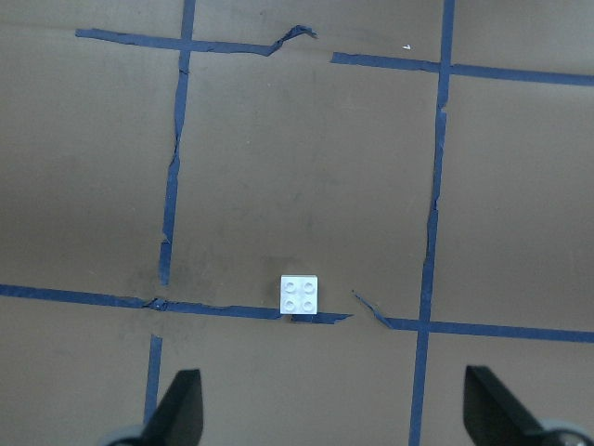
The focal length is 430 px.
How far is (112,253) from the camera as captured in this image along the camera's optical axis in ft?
1.280

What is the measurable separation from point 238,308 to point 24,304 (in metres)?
0.193

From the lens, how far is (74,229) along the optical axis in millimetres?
390

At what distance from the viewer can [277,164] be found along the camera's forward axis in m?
0.393

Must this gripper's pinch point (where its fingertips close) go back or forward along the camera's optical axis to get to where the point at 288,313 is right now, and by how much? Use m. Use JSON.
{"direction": "forward", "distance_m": 0.211}

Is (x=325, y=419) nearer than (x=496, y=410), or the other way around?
(x=496, y=410)

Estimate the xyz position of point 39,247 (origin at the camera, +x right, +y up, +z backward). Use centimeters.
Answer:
(-23.5, -2.2, -38.9)

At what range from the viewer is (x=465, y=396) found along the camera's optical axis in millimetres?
144

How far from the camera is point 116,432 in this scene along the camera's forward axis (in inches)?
15.26

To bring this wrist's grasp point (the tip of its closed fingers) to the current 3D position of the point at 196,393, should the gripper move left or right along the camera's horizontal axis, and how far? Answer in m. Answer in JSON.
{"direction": "left", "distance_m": 0.045}

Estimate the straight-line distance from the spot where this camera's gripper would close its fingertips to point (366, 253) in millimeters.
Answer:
240

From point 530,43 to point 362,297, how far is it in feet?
0.924

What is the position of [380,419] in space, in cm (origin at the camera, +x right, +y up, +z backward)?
(7.4, -17.8, -39.1)

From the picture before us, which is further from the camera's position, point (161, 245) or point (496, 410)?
point (161, 245)

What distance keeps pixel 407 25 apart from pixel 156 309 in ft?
1.135

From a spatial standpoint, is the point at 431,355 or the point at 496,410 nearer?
the point at 496,410

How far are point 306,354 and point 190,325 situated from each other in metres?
0.108

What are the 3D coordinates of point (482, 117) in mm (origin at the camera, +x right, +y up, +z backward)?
(168, 97, -396)

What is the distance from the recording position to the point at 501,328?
394mm

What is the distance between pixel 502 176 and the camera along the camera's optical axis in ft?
1.297

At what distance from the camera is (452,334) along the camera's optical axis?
1.290 ft

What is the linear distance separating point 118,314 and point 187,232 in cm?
9.6

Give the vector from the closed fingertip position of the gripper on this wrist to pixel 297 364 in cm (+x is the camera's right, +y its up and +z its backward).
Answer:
(-1.3, -7.0, -23.0)

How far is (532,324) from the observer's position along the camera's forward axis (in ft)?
1.293

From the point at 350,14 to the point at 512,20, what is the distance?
15.1 cm
